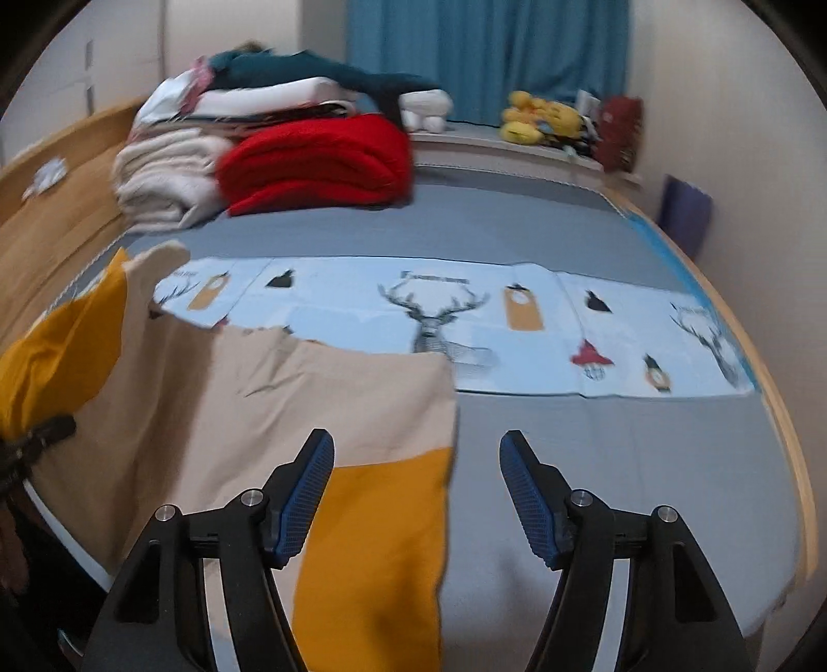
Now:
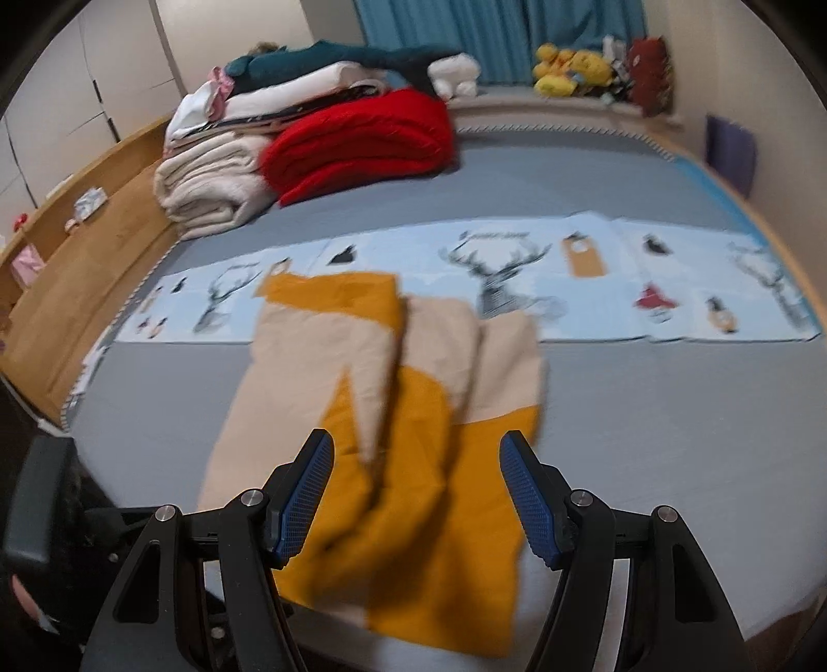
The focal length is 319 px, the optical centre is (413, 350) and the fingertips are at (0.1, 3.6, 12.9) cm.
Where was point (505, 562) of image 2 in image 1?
[428, 594]
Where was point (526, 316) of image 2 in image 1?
[449, 360]
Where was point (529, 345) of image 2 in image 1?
[444, 387]
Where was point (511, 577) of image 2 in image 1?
[434, 608]
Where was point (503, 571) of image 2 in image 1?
[427, 603]
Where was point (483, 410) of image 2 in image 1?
[394, 451]
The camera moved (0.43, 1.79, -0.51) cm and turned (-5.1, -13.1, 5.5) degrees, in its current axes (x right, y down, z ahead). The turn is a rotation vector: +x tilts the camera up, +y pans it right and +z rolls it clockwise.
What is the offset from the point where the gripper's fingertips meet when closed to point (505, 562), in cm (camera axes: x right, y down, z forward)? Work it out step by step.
Match in image 1: (428, 594)
Lens distortion: too large to triangulate
Depth by eye ≈ 20.8 cm
Right of the camera ≈ 7.4 cm
Down from the camera ≈ 17.2 cm
From the fingertips = (right, down, depth) - fingertips = (7.4, 17.2, 20.8) - (0.1, 3.6, 12.9) = (7.3, 13.6, 7.9) cm
Is that point where the fingertips would close? no
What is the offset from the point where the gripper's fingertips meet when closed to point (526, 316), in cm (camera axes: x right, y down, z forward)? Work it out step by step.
Match in image 1: (449, 360)
Lens distortion: too large to triangulate
Depth by eye ≈ 34.9 cm
Right of the camera ≈ 12.9 cm
Down from the camera ≈ -3.8 cm
From the fingertips = (right, down, depth) - fingertips = (12.9, -3.8, 34.9) - (0.1, 3.6, 12.9) = (12.8, -7.4, 22.0) cm
Is that point where the fingertips would close? no
